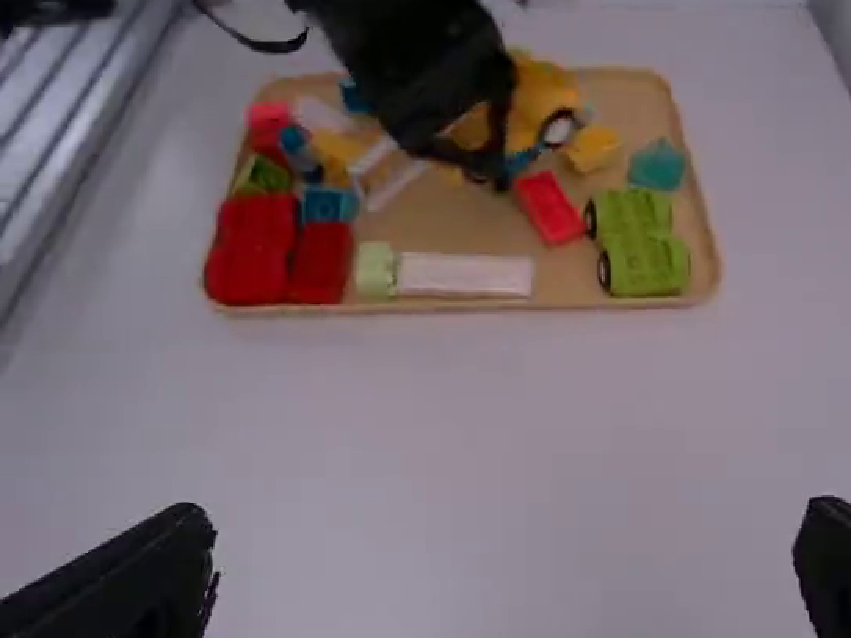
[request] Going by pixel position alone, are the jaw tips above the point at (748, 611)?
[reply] Yes.
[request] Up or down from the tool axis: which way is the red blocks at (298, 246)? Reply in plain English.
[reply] In the gripper frame, the vertical direction toward the red blocks at (298, 246) is down.
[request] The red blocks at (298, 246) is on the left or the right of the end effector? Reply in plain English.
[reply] To reach the red blocks at (298, 246), the hand has to go left.
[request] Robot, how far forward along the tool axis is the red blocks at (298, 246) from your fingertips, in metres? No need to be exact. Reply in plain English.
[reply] Depth-wise, along the approach, the red blocks at (298, 246) lies in front of the fingers by 0.35 m.
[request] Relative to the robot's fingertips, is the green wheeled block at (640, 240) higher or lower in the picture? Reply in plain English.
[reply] The green wheeled block at (640, 240) is higher in the picture.
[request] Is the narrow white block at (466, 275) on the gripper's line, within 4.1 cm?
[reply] no
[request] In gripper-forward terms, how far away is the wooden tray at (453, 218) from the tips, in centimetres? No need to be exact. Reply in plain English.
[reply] The fingertips would draw even with the wooden tray at (453, 218) after a forward move of 40 cm.
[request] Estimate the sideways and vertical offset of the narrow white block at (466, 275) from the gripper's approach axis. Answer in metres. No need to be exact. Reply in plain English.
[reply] To center the narrow white block at (466, 275) on the tool axis, the gripper moves 0.03 m to the left and 0.10 m down.
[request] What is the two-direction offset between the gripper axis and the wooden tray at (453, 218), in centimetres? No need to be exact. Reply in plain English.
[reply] The sideways and vertical offset from the gripper's axis to the wooden tray at (453, 218) is 4 cm to the left and 7 cm down.
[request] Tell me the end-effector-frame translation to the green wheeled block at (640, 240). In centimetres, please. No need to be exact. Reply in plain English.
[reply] Using the gripper's own axes, the move from the fingertips to the green wheeled block at (640, 240) is 10 cm to the right, 8 cm down and 35 cm forward.
